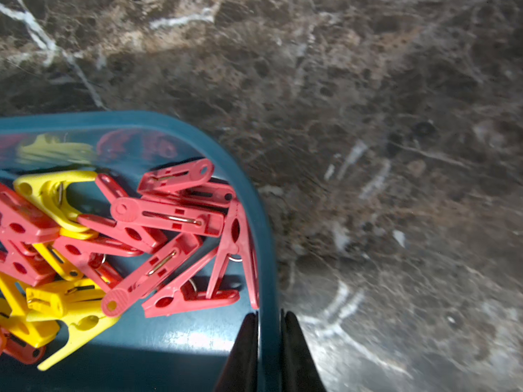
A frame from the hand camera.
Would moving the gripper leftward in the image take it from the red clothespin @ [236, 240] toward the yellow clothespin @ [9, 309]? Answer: yes
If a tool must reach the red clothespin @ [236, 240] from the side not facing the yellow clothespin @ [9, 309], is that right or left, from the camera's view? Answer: right
